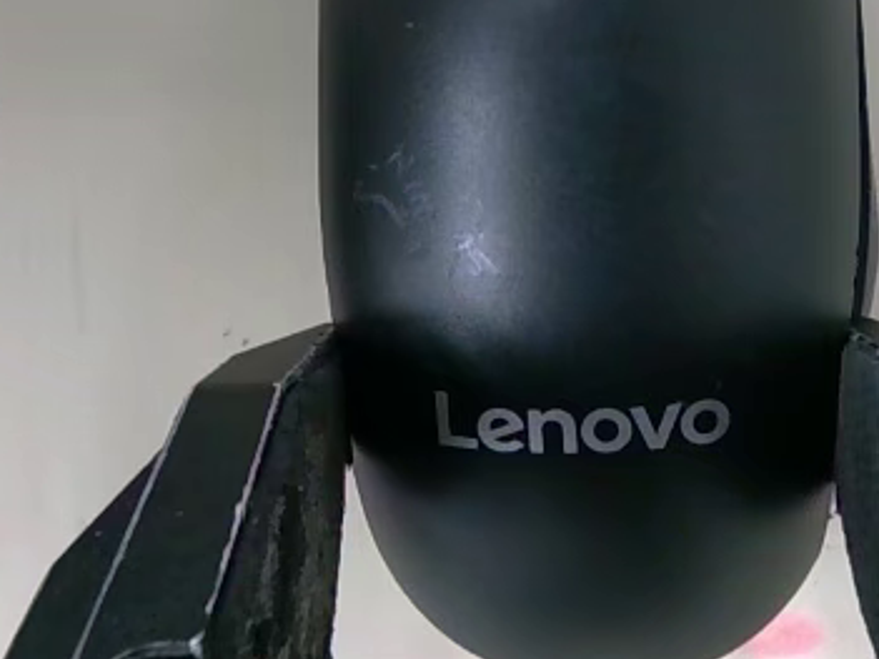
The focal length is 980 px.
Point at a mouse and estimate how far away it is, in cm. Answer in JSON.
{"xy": [597, 199], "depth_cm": 8.4}
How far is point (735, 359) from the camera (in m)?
0.085
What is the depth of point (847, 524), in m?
0.091
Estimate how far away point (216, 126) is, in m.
0.129
